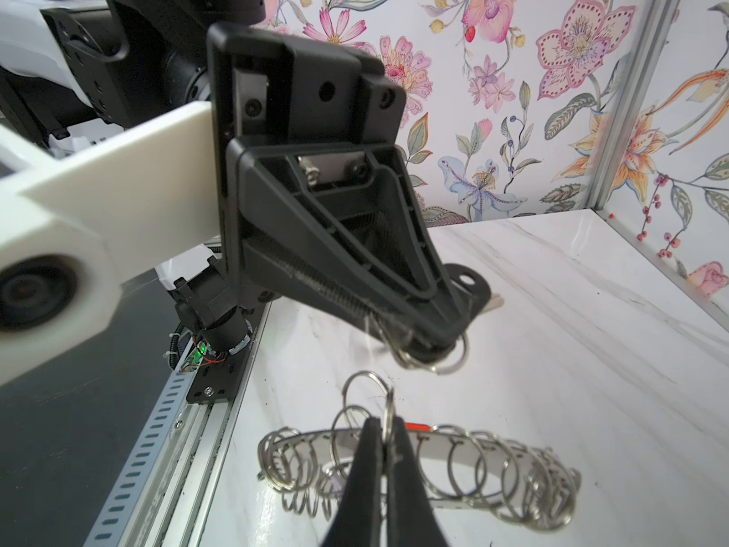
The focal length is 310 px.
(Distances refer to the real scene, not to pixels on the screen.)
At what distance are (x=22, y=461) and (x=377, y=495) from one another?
1.990 feet

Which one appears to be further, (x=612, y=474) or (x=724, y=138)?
(x=724, y=138)

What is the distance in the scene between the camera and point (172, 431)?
0.43 m

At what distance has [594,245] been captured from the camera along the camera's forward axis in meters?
0.58

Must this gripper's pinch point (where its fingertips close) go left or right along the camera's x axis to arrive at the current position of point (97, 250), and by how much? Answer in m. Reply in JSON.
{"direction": "left", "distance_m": 0.071}

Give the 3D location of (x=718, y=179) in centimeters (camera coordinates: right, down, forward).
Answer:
(55.9, -13.9, 44.5)

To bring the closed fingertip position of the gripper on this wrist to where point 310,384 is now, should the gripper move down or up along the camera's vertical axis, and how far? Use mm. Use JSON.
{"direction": "down", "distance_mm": 103}

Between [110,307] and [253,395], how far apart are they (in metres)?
0.40

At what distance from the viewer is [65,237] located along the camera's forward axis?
0.07 meters

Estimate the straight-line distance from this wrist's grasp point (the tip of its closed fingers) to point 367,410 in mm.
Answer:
340

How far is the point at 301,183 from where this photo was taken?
9.8 cm

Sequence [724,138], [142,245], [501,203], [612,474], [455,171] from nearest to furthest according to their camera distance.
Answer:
[142,245] → [612,474] → [724,138] → [455,171] → [501,203]

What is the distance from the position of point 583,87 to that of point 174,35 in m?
0.72

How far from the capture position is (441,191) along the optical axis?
709mm

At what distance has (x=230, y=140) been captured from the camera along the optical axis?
3.96 inches

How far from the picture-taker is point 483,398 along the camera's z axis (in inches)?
15.81

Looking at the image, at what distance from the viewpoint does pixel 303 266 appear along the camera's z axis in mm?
106

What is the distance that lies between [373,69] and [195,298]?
15.73 inches

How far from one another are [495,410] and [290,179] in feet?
1.30

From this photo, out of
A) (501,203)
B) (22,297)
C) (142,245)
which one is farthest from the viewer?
(501,203)

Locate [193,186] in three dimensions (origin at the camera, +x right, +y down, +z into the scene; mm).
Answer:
(-63, -30, 116)

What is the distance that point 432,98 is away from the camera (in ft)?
1.93

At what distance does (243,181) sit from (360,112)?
52mm

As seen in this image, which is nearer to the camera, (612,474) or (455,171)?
(612,474)

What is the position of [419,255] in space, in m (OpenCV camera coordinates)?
(0.019, -0.006, 0.103)

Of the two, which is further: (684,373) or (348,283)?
(684,373)

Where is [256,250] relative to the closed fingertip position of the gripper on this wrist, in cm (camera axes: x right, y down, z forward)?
(-4.2, -5.4, 1.3)
